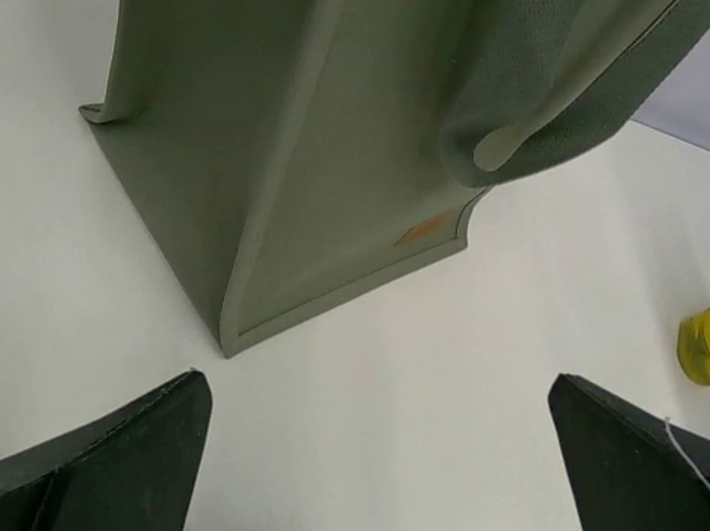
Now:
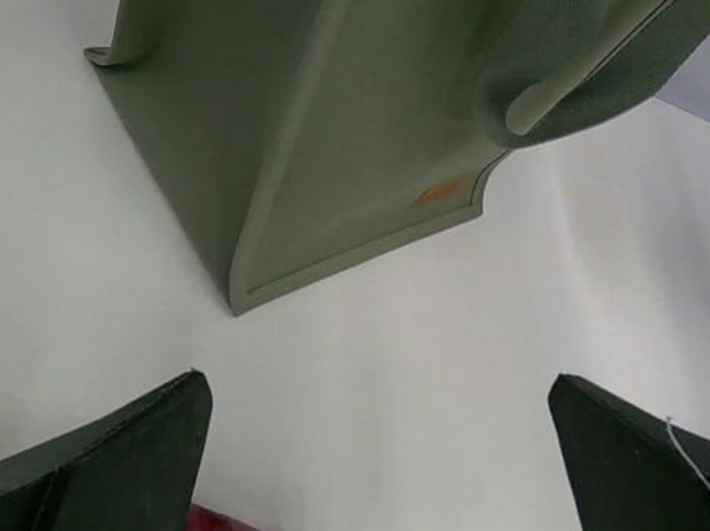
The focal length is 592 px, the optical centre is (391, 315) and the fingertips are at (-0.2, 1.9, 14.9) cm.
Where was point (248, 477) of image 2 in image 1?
[242, 514]
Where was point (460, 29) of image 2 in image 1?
[426, 90]
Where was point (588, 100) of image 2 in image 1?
[552, 140]
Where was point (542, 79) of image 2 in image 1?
[502, 127]
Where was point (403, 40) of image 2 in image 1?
[373, 102]
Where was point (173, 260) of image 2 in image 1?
[166, 306]
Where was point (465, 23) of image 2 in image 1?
[430, 84]
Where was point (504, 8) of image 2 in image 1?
[466, 74]
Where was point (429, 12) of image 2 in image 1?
[396, 77]
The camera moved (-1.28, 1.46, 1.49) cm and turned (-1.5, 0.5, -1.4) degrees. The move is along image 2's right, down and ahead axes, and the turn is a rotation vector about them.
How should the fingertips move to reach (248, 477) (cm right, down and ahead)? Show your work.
Match in image 1: (242, 514)
Lens distortion: small
With the camera's turn undone = (242, 514) rotated by (1.5, -0.5, 1.4) degrees = (233, 494)
Shift in y = 494 - 477 = 17 px
Pixels from centre = 494 - 315 = 179 px
Depth = (focal length * move down - pixels from centre * move ahead) / shift = (592 * 1.46 - 179 * 1.49) / 17 = (864.32 - 266.71) / 17 = 597.61 / 17 = 35.2 cm
Right of the camera = (x - centre x) * depth / focal length = (248 - 391) * 35.2 / 592 = -8.5 cm
Down from the camera = (y - centre y) * depth / focal length = (477 - 315) * 35.2 / 592 = 9.6 cm
From the fingertips = (right, down, depth) - fingertips = (-8.5, 9.6, 35.2) - (-0.2, 1.9, 14.9) = (-8.3, 7.7, 20.3) cm
Is that point where the fingertips would close? no
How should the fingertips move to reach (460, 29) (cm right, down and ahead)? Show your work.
Match in image 1: (426, 90)
Lens distortion: small
With the camera's turn undone = (426, 90) rotated by (1.5, -0.5, 1.4) degrees = (427, 73)
Shift in y = 73 - 29 = 44 px
Pixels from centre = 73 - 315 = -242 px
Depth = (focal length * move down - pixels from centre * move ahead) / shift = (592 * 1.46 - (-242) * 1.49) / 44 = (864.32 - (-360.58)) / 44 = 1224.9 / 44 = 27.8 cm
Right of the camera = (x - centre x) * depth / focal length = (460 - 391) * 27.8 / 592 = 3.2 cm
Down from the camera = (y - centre y) * depth / focal length = (29 - 315) * 27.8 / 592 = -13.4 cm
From the fingertips = (right, down, depth) - fingertips = (3.2, -13.4, 27.8) - (-0.2, 1.9, 14.9) = (3.4, -15.3, 12.9) cm
Is that point where the fingertips would close? no
